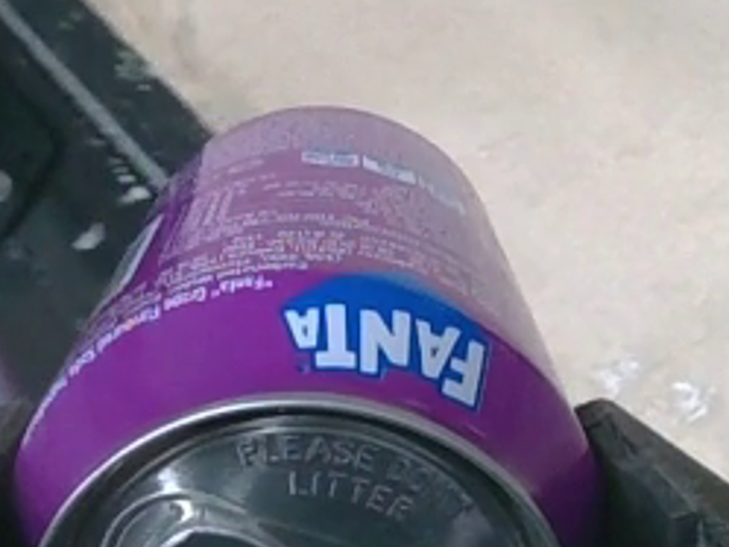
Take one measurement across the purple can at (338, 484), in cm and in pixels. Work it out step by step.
True size ~ 5.7 cm
Edge pixels: (23, 506), (592, 468)
Size in pixels = sqrt((592 - 23)**2 + (506 - 468)**2) = 570 px
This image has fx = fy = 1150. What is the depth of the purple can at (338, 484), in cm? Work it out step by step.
Depth = focal length * true size / size in pixels = 1150 * 5.7 / 570 = 11.5 cm
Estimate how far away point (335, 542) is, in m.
0.109
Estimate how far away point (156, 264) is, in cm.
13.2
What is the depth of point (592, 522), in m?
0.120
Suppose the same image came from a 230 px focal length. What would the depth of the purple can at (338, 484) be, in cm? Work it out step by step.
Depth = focal length * true size / size in pixels = 230 * 5.7 / 570 = 2.3 cm
